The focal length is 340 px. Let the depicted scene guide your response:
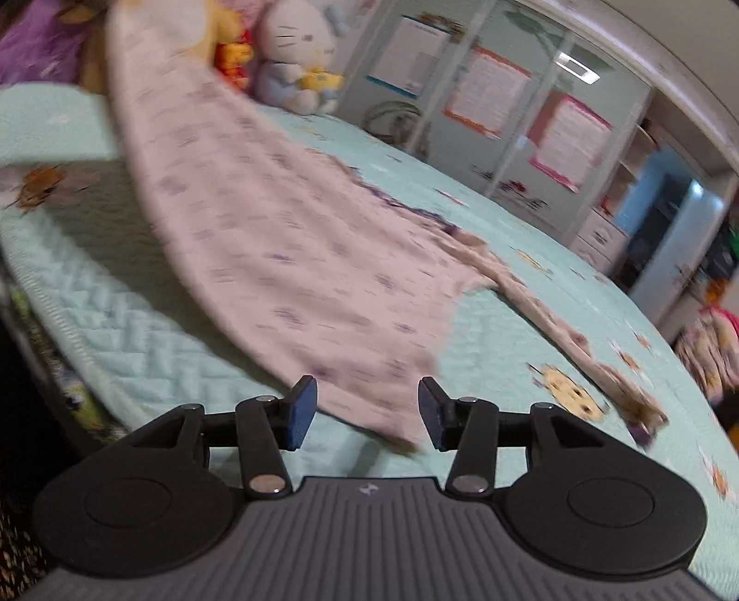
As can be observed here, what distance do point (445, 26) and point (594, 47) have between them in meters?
1.157

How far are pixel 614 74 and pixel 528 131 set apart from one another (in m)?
0.922

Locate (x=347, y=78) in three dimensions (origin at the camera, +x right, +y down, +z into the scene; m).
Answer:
(-0.188, -1.767, 2.323)

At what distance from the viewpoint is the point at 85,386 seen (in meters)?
0.121

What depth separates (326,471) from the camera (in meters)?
0.144

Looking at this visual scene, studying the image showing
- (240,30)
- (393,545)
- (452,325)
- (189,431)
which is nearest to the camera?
(393,545)

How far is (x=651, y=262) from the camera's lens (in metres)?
2.638

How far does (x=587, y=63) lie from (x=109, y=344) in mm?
2915

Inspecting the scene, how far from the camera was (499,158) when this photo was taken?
2.244m

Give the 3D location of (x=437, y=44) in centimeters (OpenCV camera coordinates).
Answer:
(49.1, -191.9, 201.8)

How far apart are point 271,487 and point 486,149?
262.3 centimetres

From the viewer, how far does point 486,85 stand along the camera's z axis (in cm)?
206.0

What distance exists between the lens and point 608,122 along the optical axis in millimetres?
1821

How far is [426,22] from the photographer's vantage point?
1.957 metres

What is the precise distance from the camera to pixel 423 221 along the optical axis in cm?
57.7

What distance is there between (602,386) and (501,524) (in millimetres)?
422

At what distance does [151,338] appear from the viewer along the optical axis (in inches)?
6.04

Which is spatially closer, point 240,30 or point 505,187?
point 240,30

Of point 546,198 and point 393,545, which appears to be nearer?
point 393,545

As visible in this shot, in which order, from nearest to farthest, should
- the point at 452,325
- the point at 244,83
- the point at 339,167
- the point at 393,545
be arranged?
the point at 393,545
the point at 452,325
the point at 339,167
the point at 244,83

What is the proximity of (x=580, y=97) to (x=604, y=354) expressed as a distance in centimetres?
234.8

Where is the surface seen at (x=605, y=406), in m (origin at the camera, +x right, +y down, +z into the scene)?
(0.279, 0.124, 0.328)

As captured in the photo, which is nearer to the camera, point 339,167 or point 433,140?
point 339,167
